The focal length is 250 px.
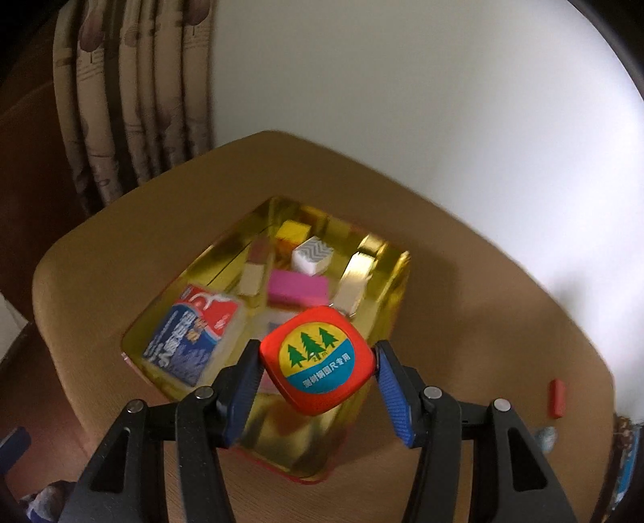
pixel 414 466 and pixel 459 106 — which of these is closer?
pixel 414 466

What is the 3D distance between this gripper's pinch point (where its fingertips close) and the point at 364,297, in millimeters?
180

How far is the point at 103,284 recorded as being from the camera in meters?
0.25

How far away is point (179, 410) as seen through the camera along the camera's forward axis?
63 mm

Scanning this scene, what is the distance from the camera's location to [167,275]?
280mm

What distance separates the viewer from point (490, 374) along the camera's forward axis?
0.26m

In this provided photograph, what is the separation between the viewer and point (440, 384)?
0.24m

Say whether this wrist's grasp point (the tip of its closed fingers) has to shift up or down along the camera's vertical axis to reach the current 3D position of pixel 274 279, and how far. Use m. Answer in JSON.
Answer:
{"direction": "up", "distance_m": 0.035}

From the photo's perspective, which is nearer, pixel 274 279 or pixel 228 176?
pixel 274 279

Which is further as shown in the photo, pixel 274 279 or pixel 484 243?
pixel 484 243

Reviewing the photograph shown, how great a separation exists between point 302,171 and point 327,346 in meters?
0.44

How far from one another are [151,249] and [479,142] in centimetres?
55.9

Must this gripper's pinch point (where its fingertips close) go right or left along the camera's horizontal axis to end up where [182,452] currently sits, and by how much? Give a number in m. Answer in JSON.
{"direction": "left", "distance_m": 0.037}

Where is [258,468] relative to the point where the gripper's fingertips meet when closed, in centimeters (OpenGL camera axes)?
(-5.4, -13.5, -4.2)

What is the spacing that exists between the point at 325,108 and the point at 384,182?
8.64 inches

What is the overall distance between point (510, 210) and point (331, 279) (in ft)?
1.20

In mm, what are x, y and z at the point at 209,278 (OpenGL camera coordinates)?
(-125, -1, -274)

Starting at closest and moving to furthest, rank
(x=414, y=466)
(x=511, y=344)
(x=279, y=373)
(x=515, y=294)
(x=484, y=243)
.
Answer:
1. (x=279, y=373)
2. (x=414, y=466)
3. (x=511, y=344)
4. (x=515, y=294)
5. (x=484, y=243)

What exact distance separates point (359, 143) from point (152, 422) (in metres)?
0.56

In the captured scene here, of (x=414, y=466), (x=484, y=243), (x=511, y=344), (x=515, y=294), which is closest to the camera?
(x=414, y=466)

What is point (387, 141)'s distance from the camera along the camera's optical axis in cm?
43.4

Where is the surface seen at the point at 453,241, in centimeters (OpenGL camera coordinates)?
(25.7, 6.9, -41.3)

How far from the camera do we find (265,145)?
0.54m

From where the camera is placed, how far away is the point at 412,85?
32.6 centimetres

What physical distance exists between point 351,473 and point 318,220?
0.29 m

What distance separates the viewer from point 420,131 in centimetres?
37.7

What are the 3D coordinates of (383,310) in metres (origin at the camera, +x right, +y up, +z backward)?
(0.079, -0.038, -0.285)
